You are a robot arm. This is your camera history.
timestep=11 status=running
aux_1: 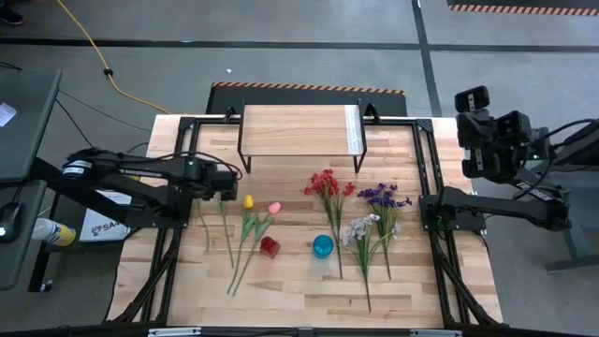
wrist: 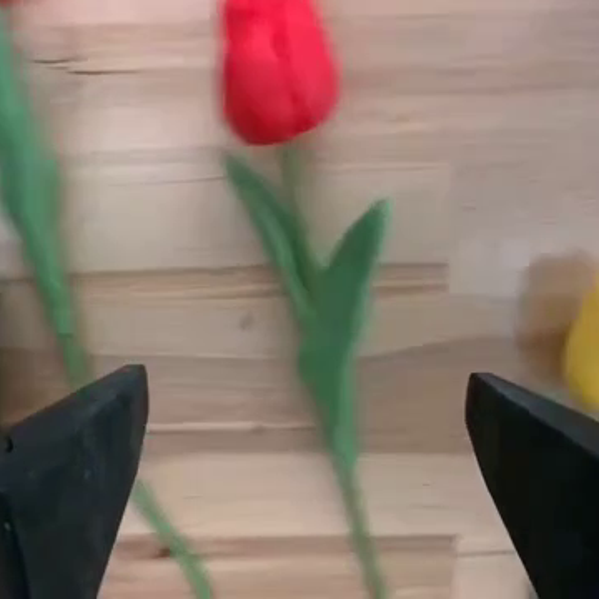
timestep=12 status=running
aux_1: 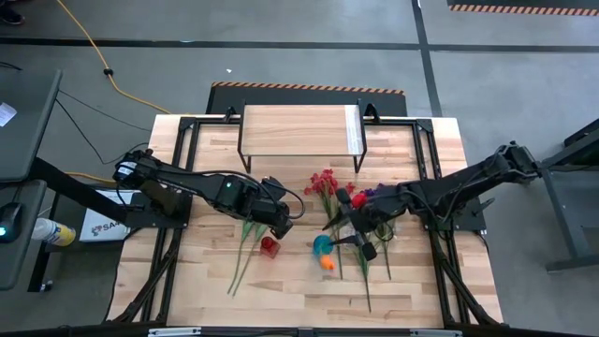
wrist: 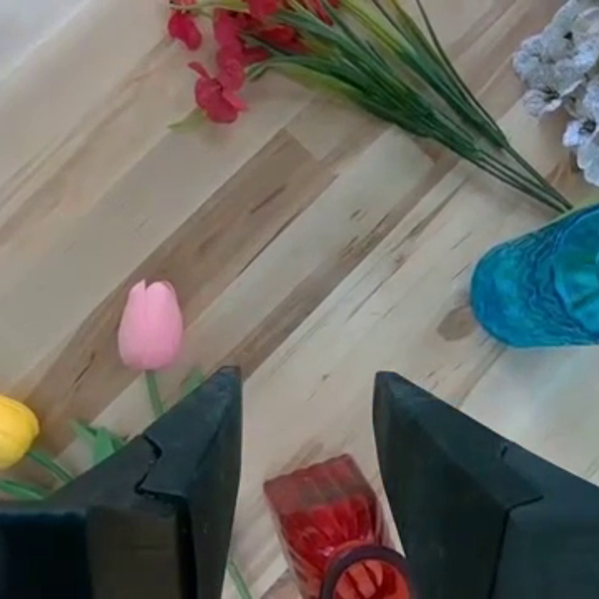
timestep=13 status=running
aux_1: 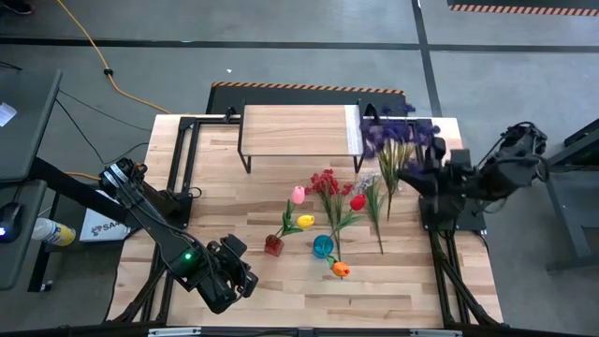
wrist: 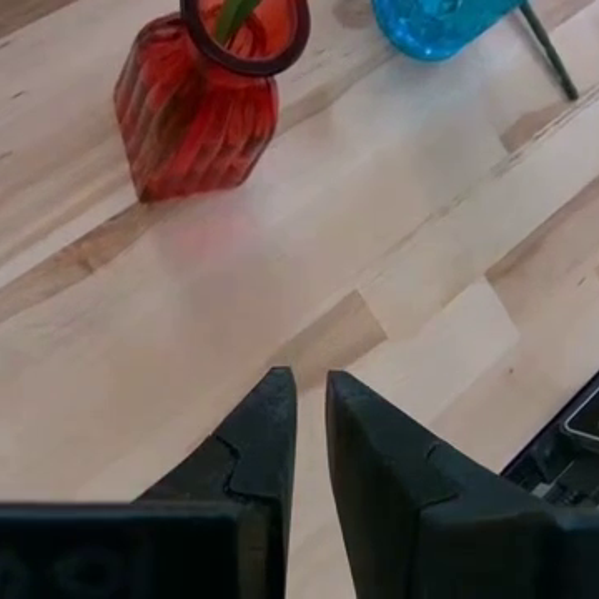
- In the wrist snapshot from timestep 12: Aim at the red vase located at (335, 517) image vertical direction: Down.
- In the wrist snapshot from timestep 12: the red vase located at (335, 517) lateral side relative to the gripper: Right.
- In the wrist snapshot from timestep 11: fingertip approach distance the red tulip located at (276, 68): 5.8 centimetres.
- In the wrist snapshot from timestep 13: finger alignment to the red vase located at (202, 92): 3.0 centimetres left; 6.0 centimetres up.
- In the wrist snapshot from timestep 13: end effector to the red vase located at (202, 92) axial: 8.2 centimetres.
